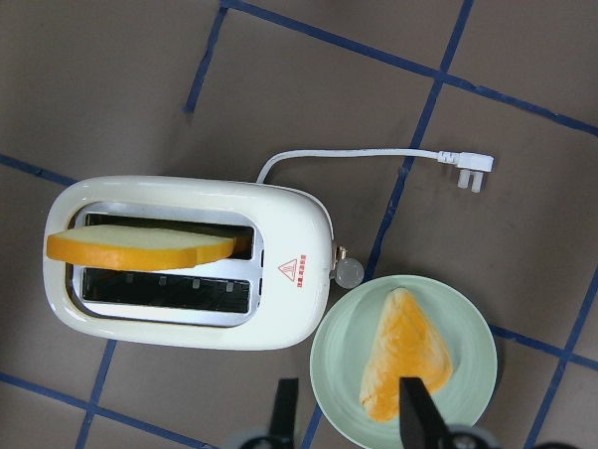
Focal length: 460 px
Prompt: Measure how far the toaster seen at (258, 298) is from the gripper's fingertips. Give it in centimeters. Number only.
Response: 20.1

